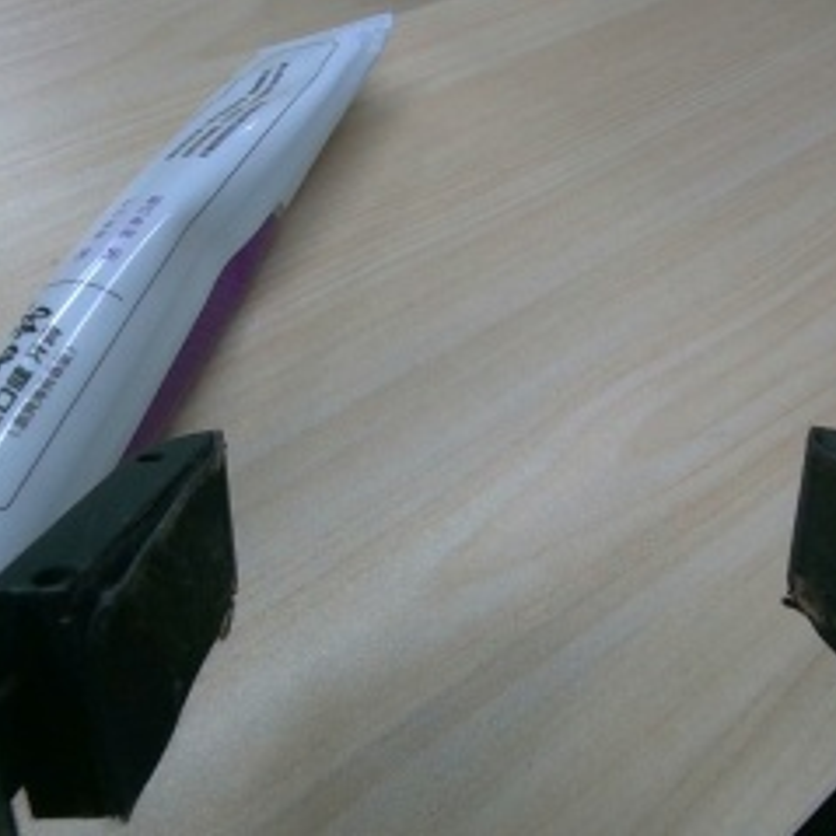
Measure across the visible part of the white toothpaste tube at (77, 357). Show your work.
Real span ≈ 3.2 cm
Opposite edges: (21, 315), (161, 420)
Span in pixels = √((161 − 21)² + (420 − 315)²) = 175 px
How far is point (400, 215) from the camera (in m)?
0.19
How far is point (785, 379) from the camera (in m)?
0.17
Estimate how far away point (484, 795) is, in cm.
12.0
